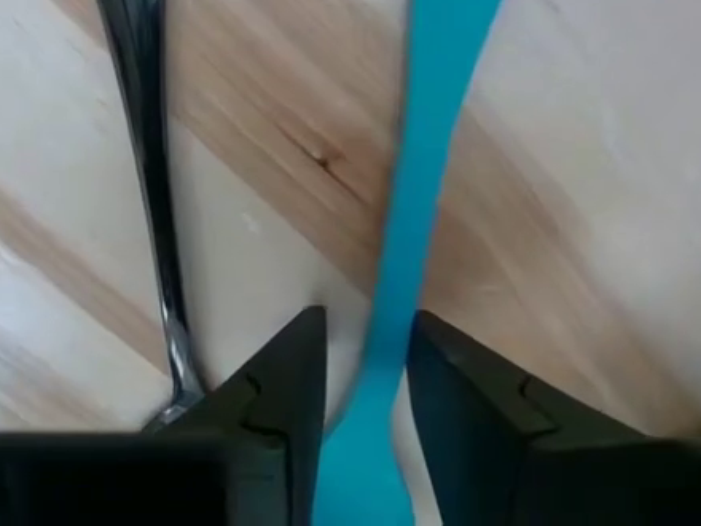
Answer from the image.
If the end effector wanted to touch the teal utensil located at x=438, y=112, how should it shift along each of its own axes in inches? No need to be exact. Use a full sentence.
The gripper-frame move from the fingertips to the teal utensil located at x=438, y=112 is 0 in to the right, 2 in up and 0 in forward.

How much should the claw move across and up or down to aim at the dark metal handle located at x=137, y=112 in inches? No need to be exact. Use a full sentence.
To aim the arm at the dark metal handle located at x=137, y=112, jog it 2 in to the left and 2 in up.

